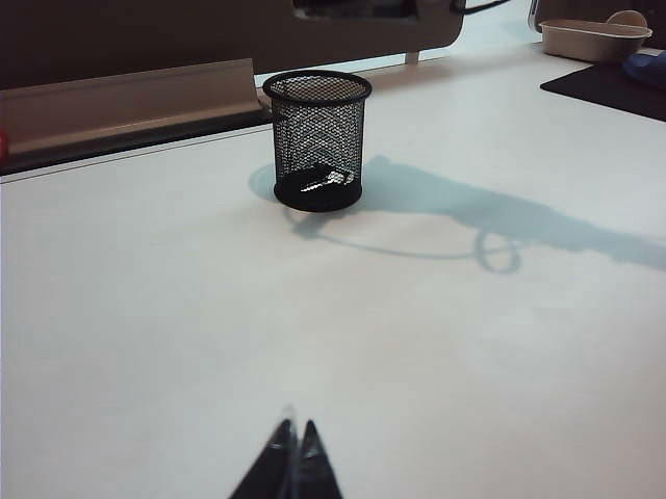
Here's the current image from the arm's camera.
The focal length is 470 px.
Prompt: What does the black basket at pixel (317, 104) measure across?
Response: about 0.07 m

Prompt: real length of the black basket at pixel (317, 104)?
Response: about 0.12 m

Prompt: Judging from the image, how far is the black basket at pixel (317, 104) from the beige tray at pixel (609, 42)?
Response: about 0.70 m

Prompt: Depth reading at the beige tray at pixel (609, 42)?
Response: about 0.82 m

